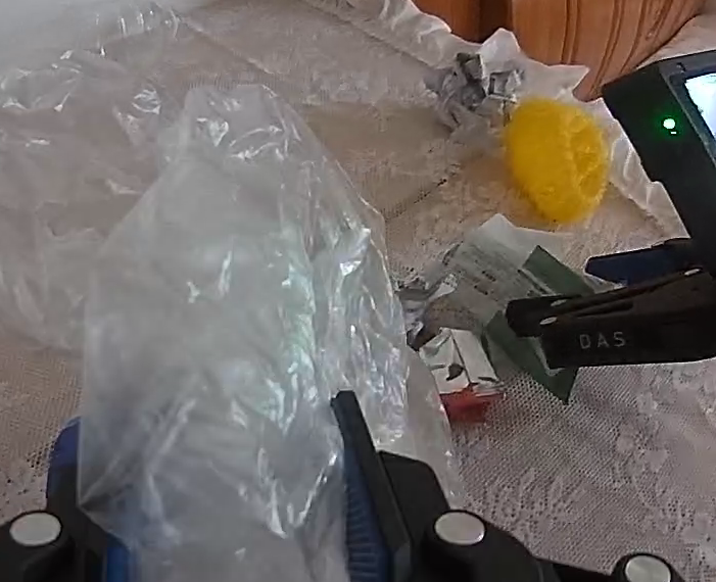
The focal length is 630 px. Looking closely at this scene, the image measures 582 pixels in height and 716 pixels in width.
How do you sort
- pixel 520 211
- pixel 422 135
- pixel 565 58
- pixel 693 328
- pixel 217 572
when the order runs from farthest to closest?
pixel 565 58 → pixel 422 135 → pixel 520 211 → pixel 693 328 → pixel 217 572

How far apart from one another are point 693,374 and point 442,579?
312 mm

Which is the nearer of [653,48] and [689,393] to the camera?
[689,393]

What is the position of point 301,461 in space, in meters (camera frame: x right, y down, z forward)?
(-0.009, 0.028, 0.099)

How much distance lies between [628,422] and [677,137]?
0.169m

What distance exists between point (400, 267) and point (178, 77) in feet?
0.770

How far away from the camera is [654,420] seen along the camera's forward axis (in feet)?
1.009

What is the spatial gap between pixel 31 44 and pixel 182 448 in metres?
0.438

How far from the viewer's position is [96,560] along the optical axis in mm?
74

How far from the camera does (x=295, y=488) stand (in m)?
0.098

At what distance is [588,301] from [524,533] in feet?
0.346

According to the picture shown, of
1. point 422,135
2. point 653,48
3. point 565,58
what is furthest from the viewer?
point 653,48

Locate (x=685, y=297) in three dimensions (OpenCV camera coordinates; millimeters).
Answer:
(115, 3, 198)

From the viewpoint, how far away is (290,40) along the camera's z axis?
0.489m

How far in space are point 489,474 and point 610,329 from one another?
0.313 ft

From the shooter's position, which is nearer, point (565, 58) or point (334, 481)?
point (334, 481)

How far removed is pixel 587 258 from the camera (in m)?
0.373

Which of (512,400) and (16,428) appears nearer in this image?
(16,428)

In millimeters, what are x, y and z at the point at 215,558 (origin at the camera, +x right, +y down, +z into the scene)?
(-22, 44, 95)

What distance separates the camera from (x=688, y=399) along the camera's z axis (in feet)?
1.043

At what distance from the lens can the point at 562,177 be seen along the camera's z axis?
352 millimetres

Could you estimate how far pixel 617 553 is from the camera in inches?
10.25

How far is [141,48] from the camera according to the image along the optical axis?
463mm
